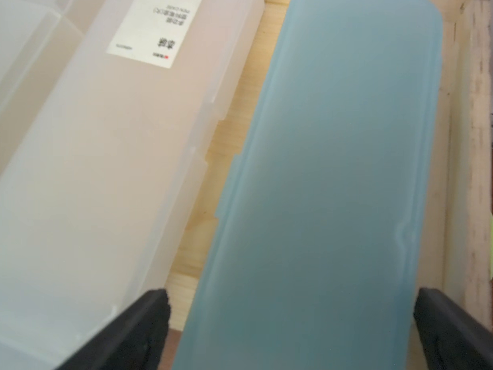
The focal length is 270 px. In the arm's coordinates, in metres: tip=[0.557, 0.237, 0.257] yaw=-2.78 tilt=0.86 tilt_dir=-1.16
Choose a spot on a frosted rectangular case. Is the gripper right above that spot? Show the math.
Frosted rectangular case: pixel (119, 129)
Going straight down, the gripper lands at: (283, 305)
Error right in the image ≈ -0.076 m
Error up in the image ≈ 0.065 m
Image right, in the arm's axes = (cos(yaw), sin(yaw)) = (cos(-2.78), sin(-2.78)) = (-0.935, -0.354)
Image up, in the arm's axes = (-sin(yaw), cos(yaw)) = (0.354, -0.935)
Move = error right × image right + error up × image up = -0.076 × (-0.935, -0.354) + 0.065 × (0.354, -0.935) = (0.094, -0.034) m
Goal = tip + move = (0.557, 0.237) + (0.094, -0.034) = (0.651, 0.203) m
Length of the move = √(0.094² + (-0.034)²) = 0.100 m
Lined up (within 0.02 m)? 0.100 ≥ 0.02, so no
